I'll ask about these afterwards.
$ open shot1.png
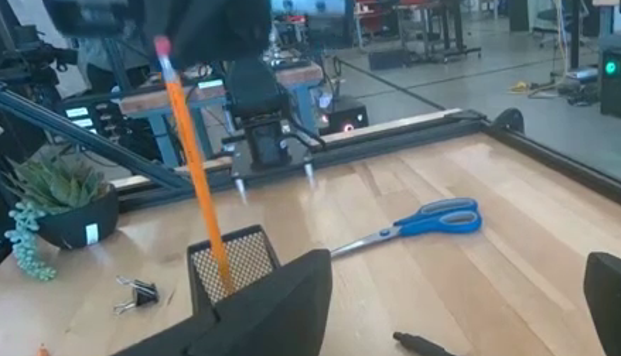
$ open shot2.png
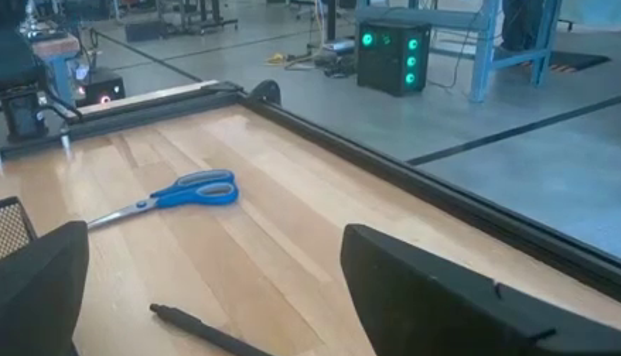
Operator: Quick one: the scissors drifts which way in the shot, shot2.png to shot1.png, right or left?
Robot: Right.
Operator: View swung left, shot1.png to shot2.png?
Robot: No.
